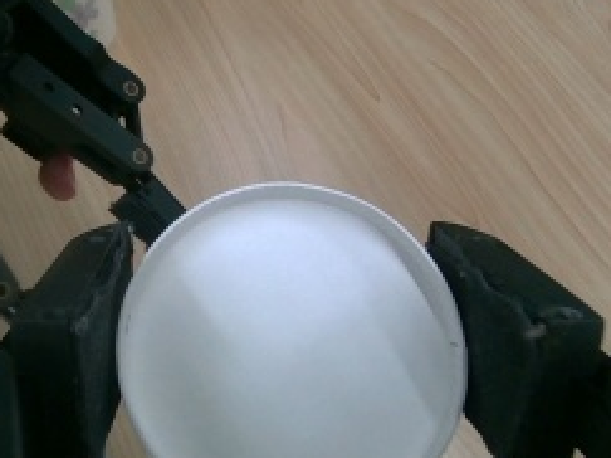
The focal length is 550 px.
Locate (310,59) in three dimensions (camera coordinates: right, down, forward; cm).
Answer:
(0.2, -11.0, 35.9)

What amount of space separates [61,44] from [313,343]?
0.416 feet

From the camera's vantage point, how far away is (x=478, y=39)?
378 mm

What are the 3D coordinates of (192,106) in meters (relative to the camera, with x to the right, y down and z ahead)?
(-0.071, -0.076, 0.336)

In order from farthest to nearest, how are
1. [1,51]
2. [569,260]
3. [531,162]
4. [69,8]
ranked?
[531,162]
[569,260]
[69,8]
[1,51]

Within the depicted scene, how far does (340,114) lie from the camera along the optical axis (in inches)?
13.57

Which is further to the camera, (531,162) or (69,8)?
(531,162)

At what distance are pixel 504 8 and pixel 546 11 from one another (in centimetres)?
2.8

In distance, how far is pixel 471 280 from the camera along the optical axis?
8.6cm

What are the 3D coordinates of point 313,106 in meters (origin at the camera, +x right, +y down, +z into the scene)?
(0.004, -0.076, 0.344)

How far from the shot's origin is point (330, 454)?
8.0 cm

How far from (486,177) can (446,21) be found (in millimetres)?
118

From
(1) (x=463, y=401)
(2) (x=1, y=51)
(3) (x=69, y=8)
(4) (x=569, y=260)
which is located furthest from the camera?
(4) (x=569, y=260)

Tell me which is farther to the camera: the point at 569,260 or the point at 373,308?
the point at 569,260

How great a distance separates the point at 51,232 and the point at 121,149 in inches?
6.35

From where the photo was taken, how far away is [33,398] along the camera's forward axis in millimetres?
66

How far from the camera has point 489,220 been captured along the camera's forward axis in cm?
32.7

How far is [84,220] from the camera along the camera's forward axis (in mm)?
300

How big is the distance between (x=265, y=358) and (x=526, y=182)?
0.964 ft

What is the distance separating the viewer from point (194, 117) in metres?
0.33

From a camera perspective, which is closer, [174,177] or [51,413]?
[51,413]

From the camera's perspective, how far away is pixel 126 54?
34.6 cm

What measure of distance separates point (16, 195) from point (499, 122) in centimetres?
29.5
